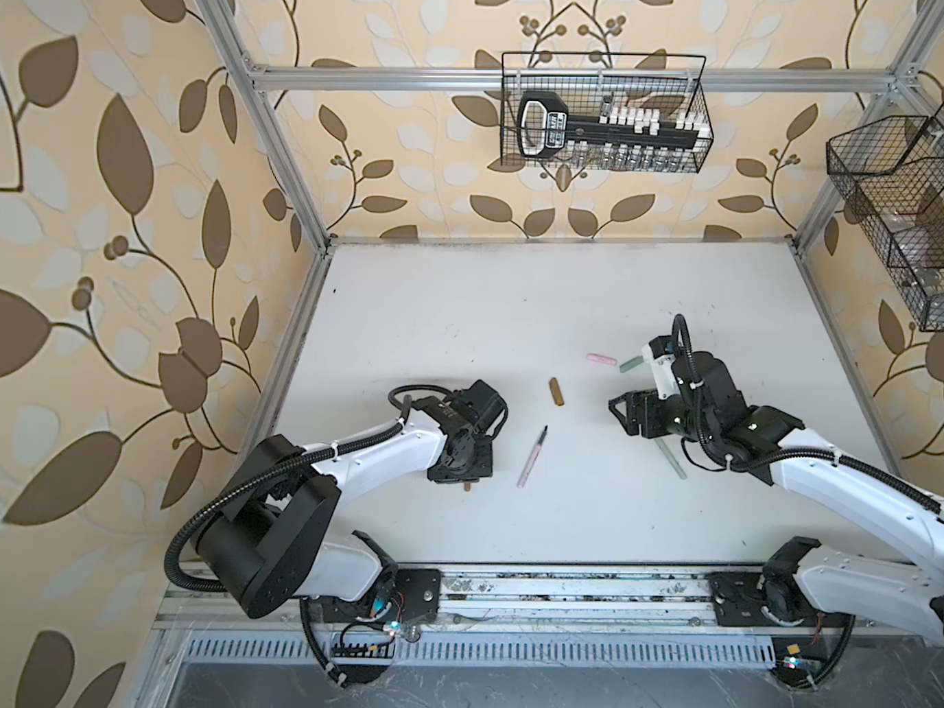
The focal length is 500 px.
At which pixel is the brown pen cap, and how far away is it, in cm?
(558, 396), 96.1 cm
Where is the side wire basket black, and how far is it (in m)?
(911, 184), 0.870 m
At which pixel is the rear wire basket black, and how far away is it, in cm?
(563, 110), 82.8 cm
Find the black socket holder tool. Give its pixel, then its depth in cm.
(614, 138), 85.5 cm
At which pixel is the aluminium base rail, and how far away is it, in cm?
(490, 617), 73.8 cm
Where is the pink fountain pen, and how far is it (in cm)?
(532, 461), 88.3 cm
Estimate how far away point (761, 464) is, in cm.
56.9
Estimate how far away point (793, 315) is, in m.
1.083
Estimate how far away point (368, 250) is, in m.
1.222
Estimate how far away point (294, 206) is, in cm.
115.8
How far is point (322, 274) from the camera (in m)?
1.181
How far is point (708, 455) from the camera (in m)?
0.629
